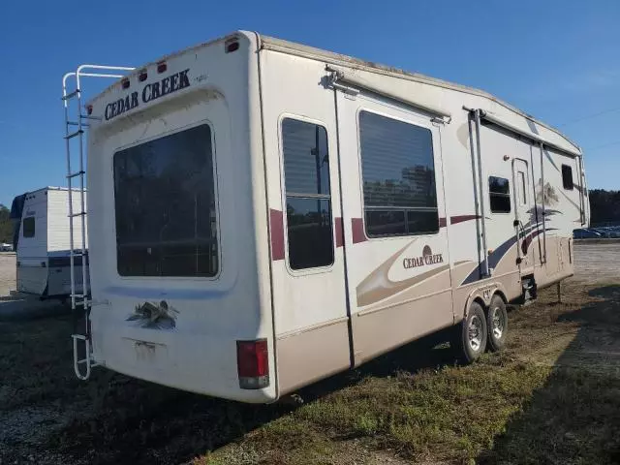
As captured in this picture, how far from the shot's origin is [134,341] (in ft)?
13.9

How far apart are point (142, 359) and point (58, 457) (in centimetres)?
99

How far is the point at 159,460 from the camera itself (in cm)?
394

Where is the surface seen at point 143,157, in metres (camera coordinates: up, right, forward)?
(0.63, -1.40, 4.42)

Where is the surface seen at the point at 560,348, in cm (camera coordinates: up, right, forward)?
(-145, 314, 659)

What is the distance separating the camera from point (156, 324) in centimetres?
410

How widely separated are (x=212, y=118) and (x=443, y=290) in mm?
2956

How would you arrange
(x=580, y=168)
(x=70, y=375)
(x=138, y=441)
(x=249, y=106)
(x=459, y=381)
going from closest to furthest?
(x=249, y=106) < (x=138, y=441) < (x=459, y=381) < (x=70, y=375) < (x=580, y=168)

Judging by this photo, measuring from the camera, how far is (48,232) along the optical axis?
1105 centimetres

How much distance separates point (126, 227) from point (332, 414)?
2.42 meters

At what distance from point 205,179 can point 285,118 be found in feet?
2.40

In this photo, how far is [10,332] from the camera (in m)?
9.35

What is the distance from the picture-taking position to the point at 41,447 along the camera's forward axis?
4.30m

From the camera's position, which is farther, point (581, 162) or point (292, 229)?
point (581, 162)

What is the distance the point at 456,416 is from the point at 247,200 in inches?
102

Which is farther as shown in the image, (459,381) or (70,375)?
(70,375)

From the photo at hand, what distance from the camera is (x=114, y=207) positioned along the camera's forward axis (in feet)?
15.5

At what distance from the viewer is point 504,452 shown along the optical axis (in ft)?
12.3

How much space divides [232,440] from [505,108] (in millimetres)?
5601

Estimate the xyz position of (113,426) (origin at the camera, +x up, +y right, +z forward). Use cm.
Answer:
(-170, -171, 458)

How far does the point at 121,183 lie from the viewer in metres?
4.66

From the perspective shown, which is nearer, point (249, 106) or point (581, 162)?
point (249, 106)

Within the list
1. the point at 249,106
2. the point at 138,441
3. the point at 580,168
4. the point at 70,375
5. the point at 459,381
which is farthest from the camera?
the point at 580,168
